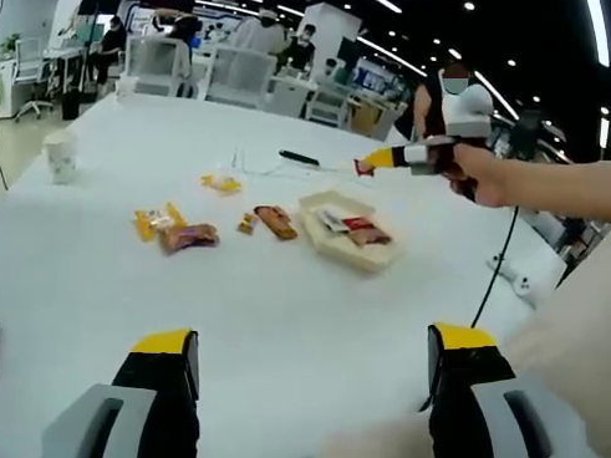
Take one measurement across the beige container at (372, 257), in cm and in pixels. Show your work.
True size ≈ 21.1 cm
Opposite edges: (300, 210), (400, 252)
Size in the image = √((400 − 300)² + (252 − 210)²) = 108 px
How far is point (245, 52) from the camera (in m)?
1.507
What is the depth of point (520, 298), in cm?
53.0
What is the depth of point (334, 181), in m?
0.710
